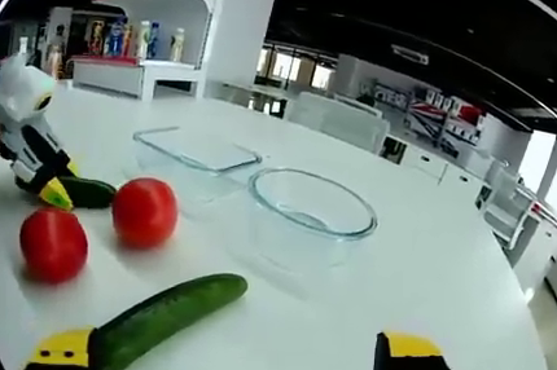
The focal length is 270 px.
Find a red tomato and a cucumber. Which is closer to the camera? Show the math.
Red tomato: at (143, 208), depth ≈ 25.4 cm
Cucumber: at (169, 312), depth ≈ 18.2 cm
Comparison: 18.2 < 25.4
Closer: cucumber
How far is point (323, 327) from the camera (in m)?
0.23
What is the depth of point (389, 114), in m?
6.36
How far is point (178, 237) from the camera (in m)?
0.31
